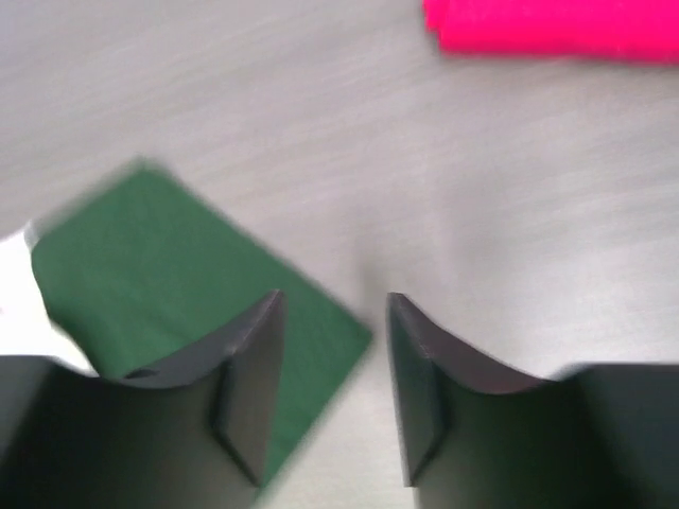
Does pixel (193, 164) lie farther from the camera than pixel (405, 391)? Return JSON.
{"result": true}
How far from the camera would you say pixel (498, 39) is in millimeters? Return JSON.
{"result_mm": 241}
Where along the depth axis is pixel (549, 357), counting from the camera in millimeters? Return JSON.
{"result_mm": 232}
